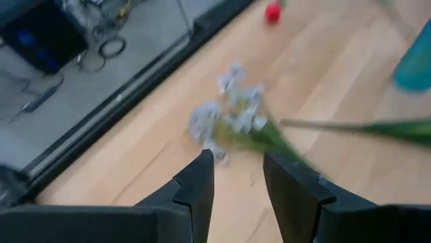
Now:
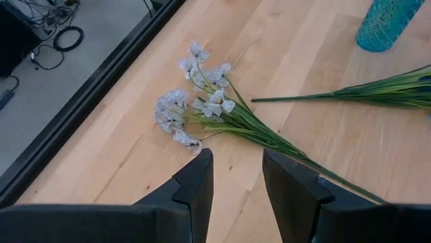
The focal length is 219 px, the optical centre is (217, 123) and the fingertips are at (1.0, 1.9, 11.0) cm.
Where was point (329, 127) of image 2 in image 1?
[357, 159]
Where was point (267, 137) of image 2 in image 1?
[293, 158]
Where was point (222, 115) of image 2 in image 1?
[251, 131]
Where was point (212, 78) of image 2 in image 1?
[246, 96]
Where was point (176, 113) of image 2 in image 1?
[207, 123]
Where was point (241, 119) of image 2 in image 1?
[269, 137]
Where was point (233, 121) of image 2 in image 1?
[261, 138]
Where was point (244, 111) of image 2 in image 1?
[274, 129]
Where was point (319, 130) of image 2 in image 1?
[346, 160]
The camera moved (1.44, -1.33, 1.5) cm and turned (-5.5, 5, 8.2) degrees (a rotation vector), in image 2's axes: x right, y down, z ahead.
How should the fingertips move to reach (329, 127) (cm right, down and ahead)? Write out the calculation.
Match in image 1: (357, 159)
Lens distortion: small
Without the rotation = (357, 159) rotated by (5.5, -5, -8.2) degrees = (333, 119)
Parallax in y = 119 - 127 = -8 px, too small to triangulate
Estimated depth: about 30.3 cm
Right of the camera: about 15.7 cm
Down from the camera: about 0.5 cm
Offset = (right, down, depth) - fingertips = (15.7, 0.5, 30.3) - (1.0, 1.9, 11.0) = (14.7, -1.4, 19.3) cm
Would the fingertips close on that exact spot? no
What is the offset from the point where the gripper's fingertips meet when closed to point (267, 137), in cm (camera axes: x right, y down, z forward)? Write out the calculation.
Match in image 1: (293, 158)
Lens distortion: small
Without the rotation = (293, 158) rotated by (5.5, -5, -8.2) degrees = (274, 127)
Parallax in y = 127 - 137 = -10 px
Pixels from centre = 127 - 123 = 4 px
Depth = (focal length * move down - pixels from centre * move ahead) / parallax = (219 * (-1.33) - 4 * 1.5) / (-10) = (-291.27 - 6) / (-10) = -297.27 / (-10) = 29.7 cm
Right of the camera = (x - centre x) * depth / focal length = (267 - 217) * 29.7 / 219 = 6.8 cm
Down from the camera = (y - centre y) * depth / focal length = (137 - 123) * 29.7 / 219 = 1.9 cm
Offset = (right, down, depth) - fingertips = (6.8, 1.9, 29.7) - (1.0, 1.9, 11.0) = (5.8, 0.0, 18.7) cm
Would the fingertips close on that exact spot? no
